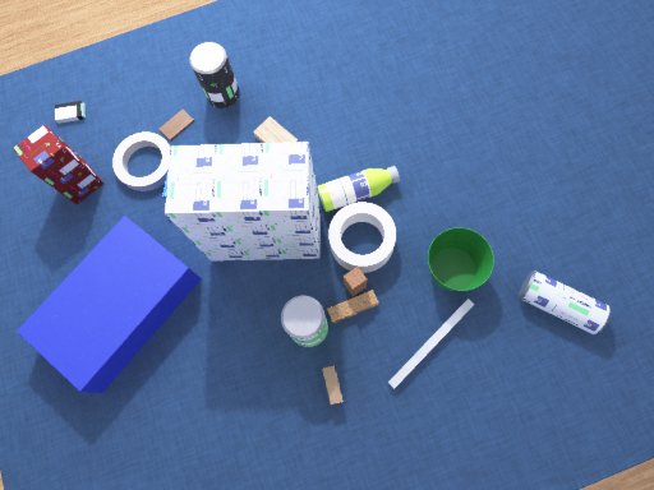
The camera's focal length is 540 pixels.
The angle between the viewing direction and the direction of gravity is 17°.
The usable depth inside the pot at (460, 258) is 7 cm.
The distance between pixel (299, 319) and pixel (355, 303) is 14 cm.
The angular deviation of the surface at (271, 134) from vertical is 89°.
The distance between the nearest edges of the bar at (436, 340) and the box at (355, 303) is 10 cm.
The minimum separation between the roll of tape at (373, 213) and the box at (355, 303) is 4 cm.
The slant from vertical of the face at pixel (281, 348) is 90°.
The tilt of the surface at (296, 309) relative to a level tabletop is 0°.
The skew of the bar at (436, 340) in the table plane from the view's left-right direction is 45°.
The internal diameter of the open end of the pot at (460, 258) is 10 cm.
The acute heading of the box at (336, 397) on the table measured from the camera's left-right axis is 77°.
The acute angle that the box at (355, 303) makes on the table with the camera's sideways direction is 23°.
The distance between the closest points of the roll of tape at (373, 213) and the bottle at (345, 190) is 1 cm.
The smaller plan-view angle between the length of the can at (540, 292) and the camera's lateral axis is 28°.
